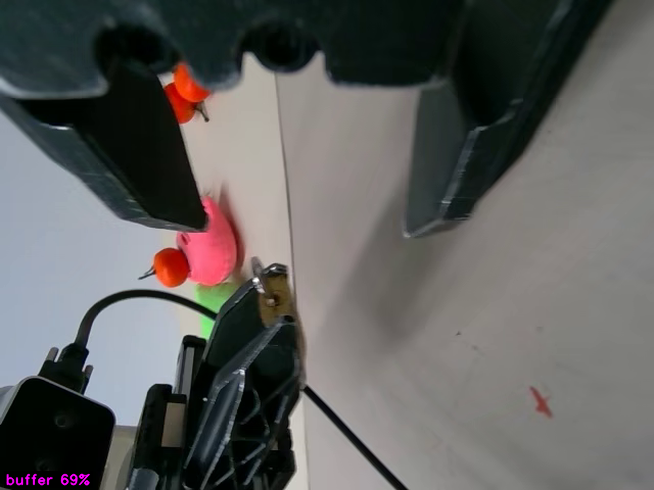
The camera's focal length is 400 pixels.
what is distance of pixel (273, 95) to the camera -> approx. 31.7 centimetres
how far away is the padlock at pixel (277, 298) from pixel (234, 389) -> approx. 2.6 centimetres
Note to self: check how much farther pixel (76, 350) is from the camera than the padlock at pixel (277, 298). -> approx. 8.0 centimetres
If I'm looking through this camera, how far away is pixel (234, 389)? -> approx. 10.4 centimetres
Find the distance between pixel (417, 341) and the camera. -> approx. 24.3 centimetres
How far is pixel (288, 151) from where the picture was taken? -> approx. 31.8 centimetres
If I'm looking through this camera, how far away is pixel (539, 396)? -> approx. 18.1 centimetres
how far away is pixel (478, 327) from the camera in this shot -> approx. 20.3 centimetres
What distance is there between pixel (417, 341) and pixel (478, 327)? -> approx. 4.9 centimetres
